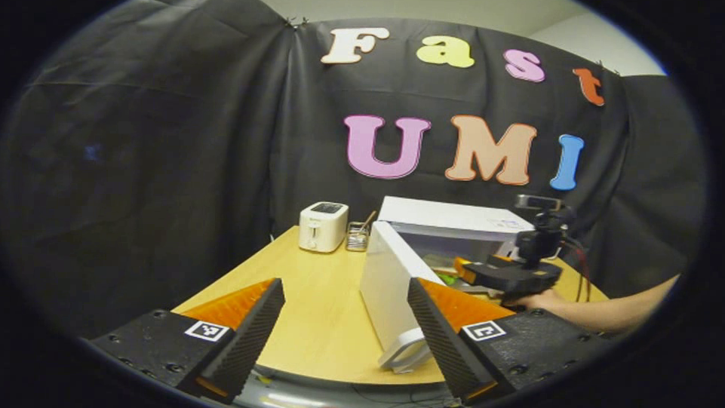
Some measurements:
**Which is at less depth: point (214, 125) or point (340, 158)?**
Point (214, 125).

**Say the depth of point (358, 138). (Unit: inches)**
About 33.7 in.

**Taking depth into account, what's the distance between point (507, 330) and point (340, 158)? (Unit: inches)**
About 34.2 in.

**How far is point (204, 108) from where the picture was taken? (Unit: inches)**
About 22.9 in.

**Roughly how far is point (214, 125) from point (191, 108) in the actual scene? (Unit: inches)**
About 4.5 in.

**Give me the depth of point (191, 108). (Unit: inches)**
About 21.2 in.

